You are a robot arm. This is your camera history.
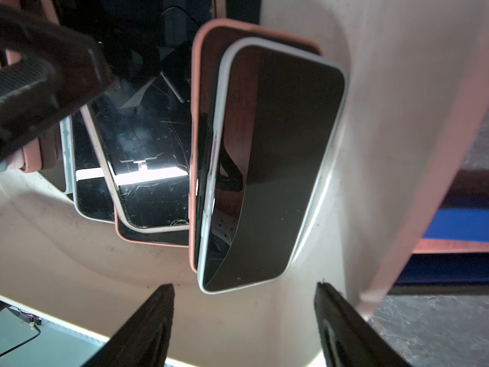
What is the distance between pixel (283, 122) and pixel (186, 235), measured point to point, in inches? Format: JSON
{"answer_in": 5}
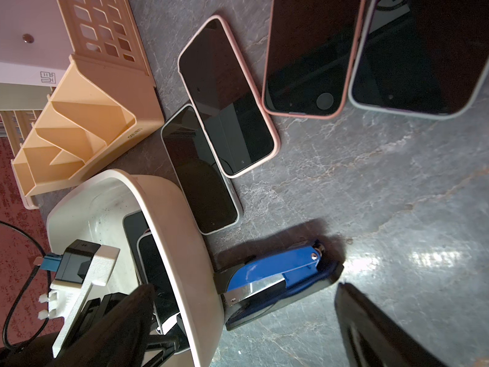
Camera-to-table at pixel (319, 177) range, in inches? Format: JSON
{"answer_in": 8}
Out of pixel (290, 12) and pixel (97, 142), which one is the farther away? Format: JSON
{"answer": "pixel (97, 142)"}
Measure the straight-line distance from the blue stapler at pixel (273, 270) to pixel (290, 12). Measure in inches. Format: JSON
{"answer_in": 9}
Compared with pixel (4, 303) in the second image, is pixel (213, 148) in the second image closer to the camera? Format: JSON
{"answer": true}
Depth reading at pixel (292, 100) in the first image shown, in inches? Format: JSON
{"answer_in": 5}
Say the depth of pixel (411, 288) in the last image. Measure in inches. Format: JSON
{"answer_in": 7}
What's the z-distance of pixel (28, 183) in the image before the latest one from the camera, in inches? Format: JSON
{"answer_in": 9}
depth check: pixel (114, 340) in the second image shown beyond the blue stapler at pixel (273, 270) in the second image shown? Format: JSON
{"answer": false}
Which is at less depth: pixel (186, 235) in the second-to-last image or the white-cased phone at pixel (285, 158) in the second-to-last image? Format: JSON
{"answer": "white-cased phone at pixel (285, 158) in the second-to-last image"}
